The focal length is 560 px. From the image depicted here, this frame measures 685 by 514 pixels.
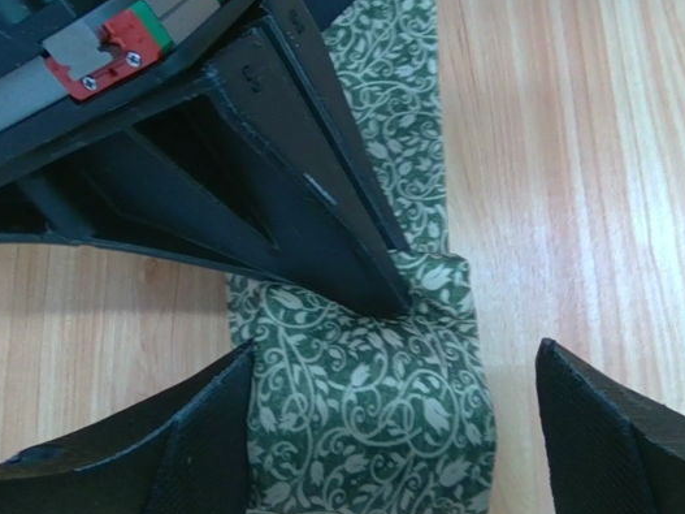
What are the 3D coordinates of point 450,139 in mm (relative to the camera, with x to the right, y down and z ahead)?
(37, -39, 187)

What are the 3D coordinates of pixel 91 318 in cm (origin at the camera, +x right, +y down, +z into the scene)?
(-8.2, 2.1, 19.4)

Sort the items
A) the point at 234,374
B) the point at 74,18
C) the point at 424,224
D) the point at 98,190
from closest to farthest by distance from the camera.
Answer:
the point at 74,18, the point at 234,374, the point at 98,190, the point at 424,224

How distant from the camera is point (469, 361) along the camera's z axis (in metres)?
0.137

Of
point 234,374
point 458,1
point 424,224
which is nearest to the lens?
point 234,374

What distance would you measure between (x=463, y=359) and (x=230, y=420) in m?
0.057

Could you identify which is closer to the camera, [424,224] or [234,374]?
[234,374]

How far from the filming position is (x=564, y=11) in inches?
7.50

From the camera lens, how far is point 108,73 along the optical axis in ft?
0.316

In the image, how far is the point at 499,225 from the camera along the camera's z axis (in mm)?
179

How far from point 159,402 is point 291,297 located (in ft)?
0.174

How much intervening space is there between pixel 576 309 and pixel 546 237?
25 mm

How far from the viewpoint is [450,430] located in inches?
4.96

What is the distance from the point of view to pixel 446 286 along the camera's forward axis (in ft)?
0.479

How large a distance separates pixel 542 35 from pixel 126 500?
18.5 cm

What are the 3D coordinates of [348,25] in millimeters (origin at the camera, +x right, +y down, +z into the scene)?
(3, -80, 198)

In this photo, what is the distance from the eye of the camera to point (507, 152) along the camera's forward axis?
0.183 meters

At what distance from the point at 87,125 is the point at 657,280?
0.524 feet

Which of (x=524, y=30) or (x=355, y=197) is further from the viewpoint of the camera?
(x=524, y=30)

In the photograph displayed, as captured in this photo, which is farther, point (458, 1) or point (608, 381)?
point (458, 1)

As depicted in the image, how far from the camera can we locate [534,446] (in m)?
0.163

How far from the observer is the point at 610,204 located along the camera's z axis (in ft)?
0.571
